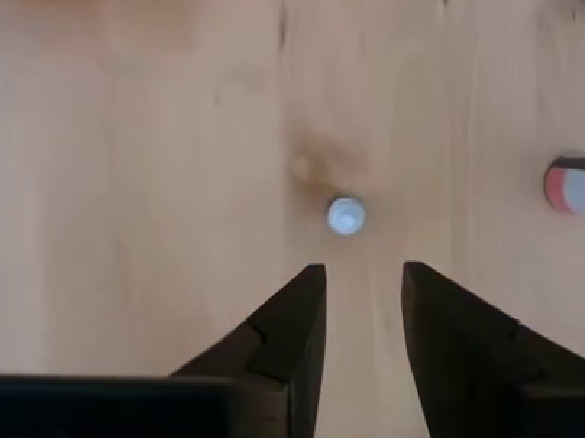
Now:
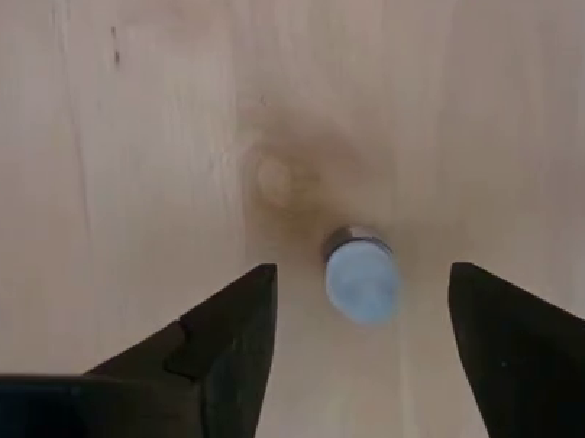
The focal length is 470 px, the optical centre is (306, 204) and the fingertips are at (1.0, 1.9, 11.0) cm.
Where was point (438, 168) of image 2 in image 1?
[390, 160]
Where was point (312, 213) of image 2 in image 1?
[321, 186]
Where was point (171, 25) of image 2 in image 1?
[247, 84]
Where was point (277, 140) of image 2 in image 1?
[304, 147]
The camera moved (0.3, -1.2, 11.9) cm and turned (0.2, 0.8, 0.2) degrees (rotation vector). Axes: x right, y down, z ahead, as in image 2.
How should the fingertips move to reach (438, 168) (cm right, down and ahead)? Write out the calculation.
In image 1: (390, 160)
Lens distortion: small
With the camera's turn undone = (390, 160) rotated by (-0.2, -0.8, -0.2) degrees = (383, 161)
Parallax in x = 383 - 438 = -55 px
Pixels from centre = 383 - 306 = 77 px
Depth = (focal length * move right - pixels from centre * move ahead) / parallax = (470 * 0.3 - 77 * 11.9) / (-55) = (141 - 916.3) / (-55) = -775.3 / (-55) = 14.1 cm
Right of the camera = (x - centre x) * depth / focal length = (438 - 306) * 14.1 / 470 = 4.0 cm
Down from the camera = (y - centre y) * depth / focal length = (168 - 204) * 14.1 / 470 = -1.1 cm
Offset = (right, down, depth) - fingertips = (4.0, -1.1, 14.1) - (1.0, 1.9, 11.0) = (3.0, -3.0, 3.1) cm
If I closed now, would that point be between the fingertips? no
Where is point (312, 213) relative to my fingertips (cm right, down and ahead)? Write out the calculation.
In image 1: (321, 186)
Lens distortion: small
With the camera's turn undone = (321, 186) rotated by (-0.2, -0.8, -0.2) degrees = (314, 188)
Parallax in y = 188 - 213 = -25 px
Pixels from centre = 188 - 204 = -16 px
Depth = (focal length * move down - pixels from centre * move ahead) / parallax = (470 * (-1.2) - (-16) * 11.9) / (-25) = (-564 - (-190.4)) / (-25) = -373.6 / (-25) = 14.9 cm
Right of the camera = (x - centre x) * depth / focal length = (312 - 306) * 14.9 / 470 = 0.2 cm
Down from the camera = (y - centre y) * depth / focal length = (213 - 204) * 14.9 / 470 = 0.3 cm
Offset = (right, down, depth) - fingertips = (0.2, 0.3, 14.9) - (1.0, 1.9, 11.0) = (-0.8, -1.6, 3.9) cm
If I closed now, would that point be between the fingertips? no
